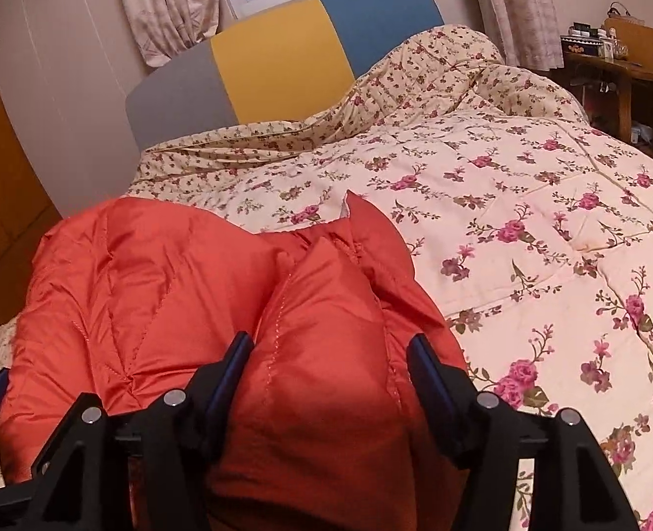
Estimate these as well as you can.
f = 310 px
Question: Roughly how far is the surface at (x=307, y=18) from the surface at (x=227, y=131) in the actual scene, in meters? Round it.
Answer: 0.46m.

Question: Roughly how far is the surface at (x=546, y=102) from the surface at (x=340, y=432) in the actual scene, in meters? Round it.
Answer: 0.78m.

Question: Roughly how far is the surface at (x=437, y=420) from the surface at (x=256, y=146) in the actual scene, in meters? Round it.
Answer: 0.90m.

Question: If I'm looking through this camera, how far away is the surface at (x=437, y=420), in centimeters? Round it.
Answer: 7cm.

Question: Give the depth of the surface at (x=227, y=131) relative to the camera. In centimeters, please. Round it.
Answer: 82cm.

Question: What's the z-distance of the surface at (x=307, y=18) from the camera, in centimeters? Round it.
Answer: 73cm.

